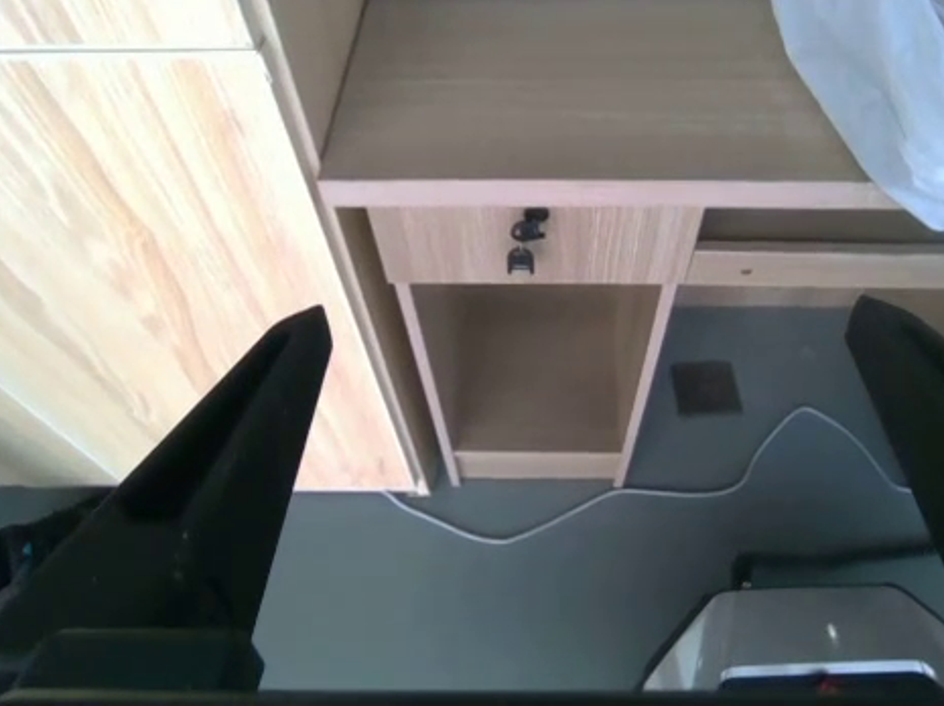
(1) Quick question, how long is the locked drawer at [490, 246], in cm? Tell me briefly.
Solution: Lengthwise, the locked drawer at [490, 246] comes in at around 29.7 cm.
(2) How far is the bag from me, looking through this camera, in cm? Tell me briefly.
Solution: Seen from the camera, the bag lies at a depth of 48.1 cm.
